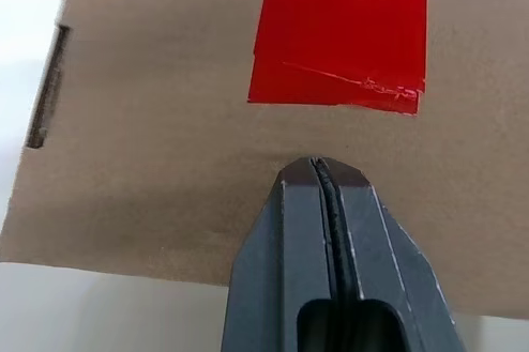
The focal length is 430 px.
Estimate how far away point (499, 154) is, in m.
0.107
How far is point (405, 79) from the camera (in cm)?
11.1
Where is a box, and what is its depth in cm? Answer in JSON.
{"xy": [150, 161], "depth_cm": 10.5}
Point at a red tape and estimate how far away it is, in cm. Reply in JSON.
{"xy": [343, 32], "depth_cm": 11.4}
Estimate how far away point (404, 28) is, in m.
0.115
